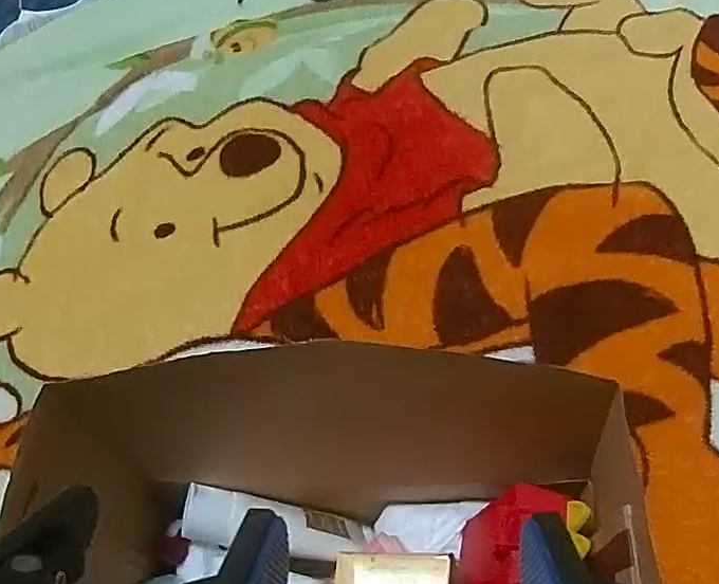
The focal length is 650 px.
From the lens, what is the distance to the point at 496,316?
1.331 ft

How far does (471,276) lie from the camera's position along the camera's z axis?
425 millimetres

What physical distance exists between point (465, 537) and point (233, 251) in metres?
0.277

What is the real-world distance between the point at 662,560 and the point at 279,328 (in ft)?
0.905

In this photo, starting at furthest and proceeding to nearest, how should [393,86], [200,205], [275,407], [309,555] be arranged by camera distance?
1. [393,86]
2. [200,205]
3. [309,555]
4. [275,407]

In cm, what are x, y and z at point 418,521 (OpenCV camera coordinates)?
(2.8, 11.2, 30.3)

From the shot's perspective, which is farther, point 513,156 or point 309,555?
point 513,156

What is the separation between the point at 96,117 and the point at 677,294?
56.4 centimetres

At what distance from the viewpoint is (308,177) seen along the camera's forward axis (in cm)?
50.5

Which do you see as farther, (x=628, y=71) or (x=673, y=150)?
(x=628, y=71)

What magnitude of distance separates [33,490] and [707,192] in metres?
0.478

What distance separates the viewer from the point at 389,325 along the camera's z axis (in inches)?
16.21

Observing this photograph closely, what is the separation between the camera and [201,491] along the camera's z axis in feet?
1.015

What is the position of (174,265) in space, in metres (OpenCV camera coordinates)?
(-0.140, -0.022, 0.481)

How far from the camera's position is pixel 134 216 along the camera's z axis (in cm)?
52.3

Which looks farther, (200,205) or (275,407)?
(200,205)

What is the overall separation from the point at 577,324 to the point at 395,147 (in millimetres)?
209

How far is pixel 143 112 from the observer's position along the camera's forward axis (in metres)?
0.603

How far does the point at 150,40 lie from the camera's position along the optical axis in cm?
68.7

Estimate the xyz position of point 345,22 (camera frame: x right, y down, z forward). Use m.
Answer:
(-0.018, -0.280, 0.636)

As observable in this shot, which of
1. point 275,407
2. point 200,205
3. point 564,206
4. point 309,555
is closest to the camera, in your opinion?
point 275,407

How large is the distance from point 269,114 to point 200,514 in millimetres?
370

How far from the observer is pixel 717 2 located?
59.6 centimetres
